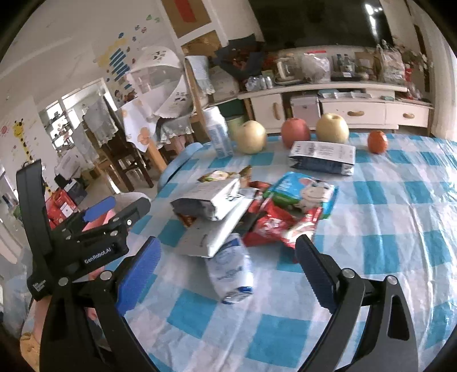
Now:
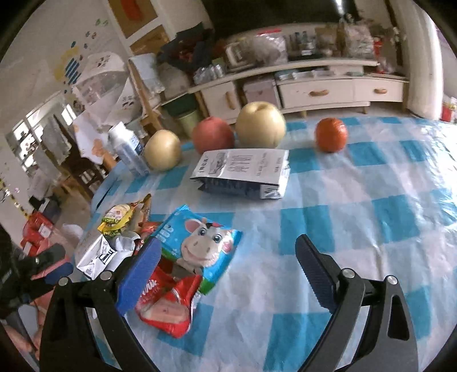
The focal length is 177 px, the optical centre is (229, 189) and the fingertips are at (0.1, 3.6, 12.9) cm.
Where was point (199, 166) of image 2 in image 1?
[294, 149]
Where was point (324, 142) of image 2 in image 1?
[374, 146]
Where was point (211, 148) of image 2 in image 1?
[299, 140]
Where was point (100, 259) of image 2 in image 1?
[228, 200]
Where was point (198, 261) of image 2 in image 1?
[318, 199]
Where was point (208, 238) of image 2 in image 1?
[320, 188]
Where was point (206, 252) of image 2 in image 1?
[323, 194]
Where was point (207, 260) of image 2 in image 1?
[325, 198]
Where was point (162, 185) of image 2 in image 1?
[253, 163]
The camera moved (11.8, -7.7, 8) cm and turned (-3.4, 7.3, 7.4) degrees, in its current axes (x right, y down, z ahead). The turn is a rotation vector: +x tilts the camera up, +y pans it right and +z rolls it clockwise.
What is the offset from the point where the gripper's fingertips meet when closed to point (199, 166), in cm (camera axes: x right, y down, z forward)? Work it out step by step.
In image 1: (294, 149)
Lens distortion: too large to triangulate
Estimated depth ≈ 25.5 cm
Right of the camera ≈ -4.5 cm
Down from the camera ≈ -3.4 cm
Offset = (right, down, depth) - fingertips = (-4.5, -3.4, 25.5) - (0.1, 3.6, 12.9) = (-4.6, -7.0, 12.6) cm
Between the fingers? no
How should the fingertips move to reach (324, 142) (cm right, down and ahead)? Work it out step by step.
In image 1: (374, 146)
Lens distortion: too large to triangulate
Estimated depth ≈ 21.8 cm
Right of the camera ≈ 13.4 cm
Down from the camera ≈ -6.7 cm
Offset = (right, down, depth) - fingertips = (13.4, -6.7, 21.8) - (0.1, 3.6, 12.9) = (13.3, -10.3, 8.9) cm
Between the fingers? no
